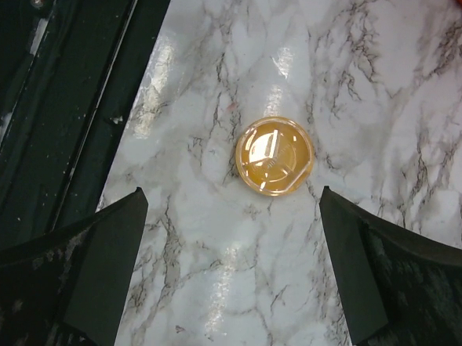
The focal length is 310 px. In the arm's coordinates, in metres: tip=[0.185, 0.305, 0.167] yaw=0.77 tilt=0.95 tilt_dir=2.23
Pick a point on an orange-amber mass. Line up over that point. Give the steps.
Orange-amber mass: at (274, 155)
Going straight down, the gripper lands at: (215, 191)
Offset right in the picture ≈ 0.056 m
Offset up in the picture ≈ 0.033 m
Picture right, in the arm's axes = (cos(yaw), sin(yaw)) = (cos(0.77), sin(0.77)) = (0.718, 0.696)
Picture up, in the arm's axes = (-sin(yaw), cos(yaw)) = (-0.696, 0.718)
Move = offset right · picture right + offset up · picture up = 0.056 · (0.718, 0.696) + 0.033 · (-0.696, 0.718) = (0.017, 0.063) m
New position = tip + move = (0.185, 0.305) + (0.017, 0.063) = (0.202, 0.368) m
Length of the move = √(0.017² + 0.063²) = 0.065 m
Lined up to begin with (within 0.02 m)? 0.065 ≥ 0.02, so no
